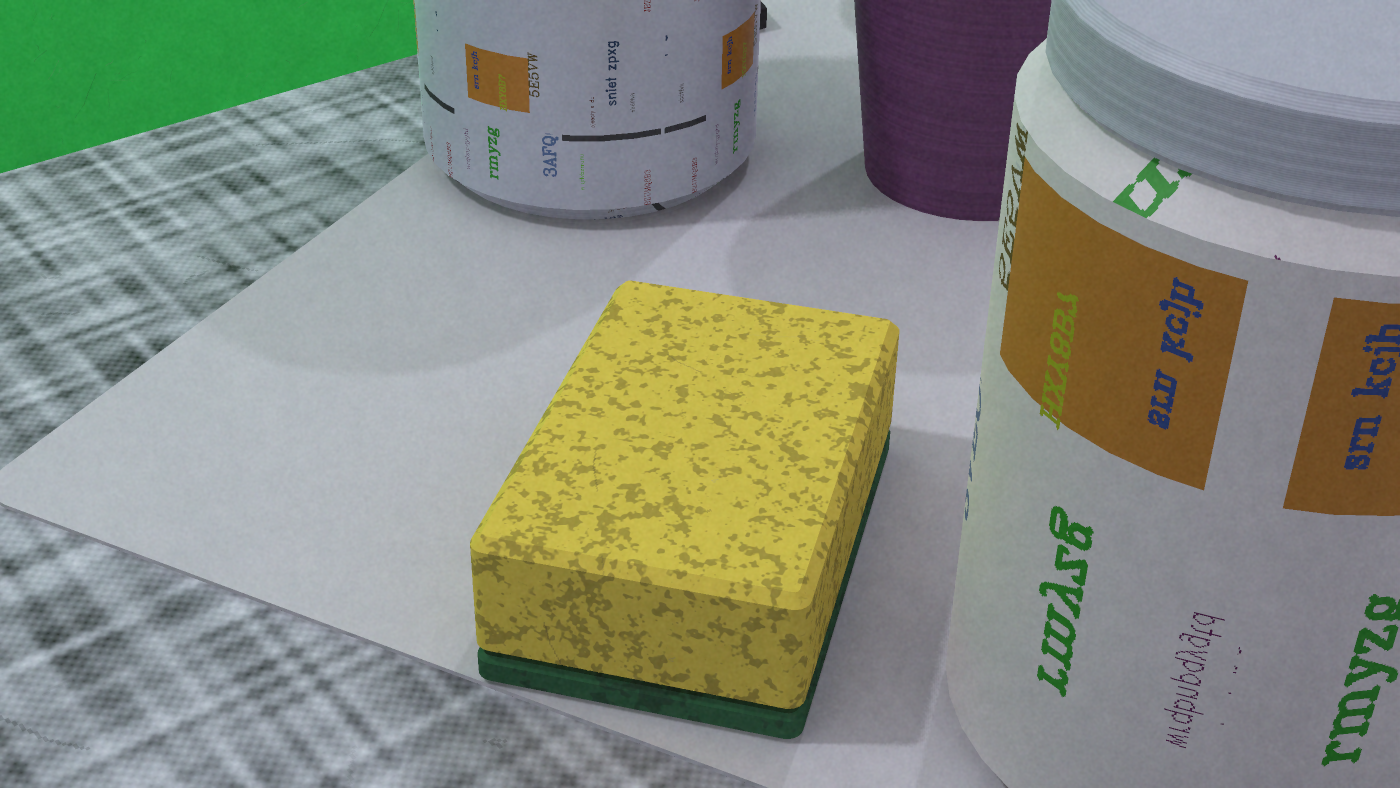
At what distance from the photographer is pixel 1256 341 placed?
233 millimetres

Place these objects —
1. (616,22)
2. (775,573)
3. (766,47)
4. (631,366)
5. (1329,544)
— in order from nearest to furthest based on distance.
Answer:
1. (1329,544)
2. (775,573)
3. (631,366)
4. (616,22)
5. (766,47)

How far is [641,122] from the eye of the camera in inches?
17.51

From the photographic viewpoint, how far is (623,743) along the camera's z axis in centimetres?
31.7

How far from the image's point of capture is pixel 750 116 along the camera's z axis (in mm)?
475

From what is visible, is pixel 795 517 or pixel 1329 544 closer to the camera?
pixel 1329 544

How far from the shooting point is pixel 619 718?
0.320m

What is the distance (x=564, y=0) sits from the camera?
16.72 inches

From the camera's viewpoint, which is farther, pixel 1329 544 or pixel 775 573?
pixel 775 573

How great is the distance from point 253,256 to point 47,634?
0.135 meters

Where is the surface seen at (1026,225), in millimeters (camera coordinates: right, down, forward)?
(45, -23, 258)

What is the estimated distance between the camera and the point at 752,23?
46.0 centimetres

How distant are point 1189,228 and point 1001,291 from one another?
0.044m

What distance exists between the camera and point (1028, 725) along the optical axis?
290mm

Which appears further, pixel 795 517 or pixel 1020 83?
pixel 795 517

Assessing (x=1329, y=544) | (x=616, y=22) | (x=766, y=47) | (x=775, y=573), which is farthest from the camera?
(x=766, y=47)

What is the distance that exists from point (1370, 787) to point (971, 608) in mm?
65

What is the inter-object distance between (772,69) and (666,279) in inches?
4.77

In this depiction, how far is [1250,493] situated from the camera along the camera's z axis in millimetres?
245

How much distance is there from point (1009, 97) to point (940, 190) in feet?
0.103

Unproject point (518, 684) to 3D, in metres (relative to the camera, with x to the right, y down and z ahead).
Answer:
(-0.031, 0.050, 0.325)

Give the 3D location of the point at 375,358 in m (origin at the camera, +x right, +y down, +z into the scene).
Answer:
(-0.071, -0.008, 0.411)

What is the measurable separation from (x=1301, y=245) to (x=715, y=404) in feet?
0.451
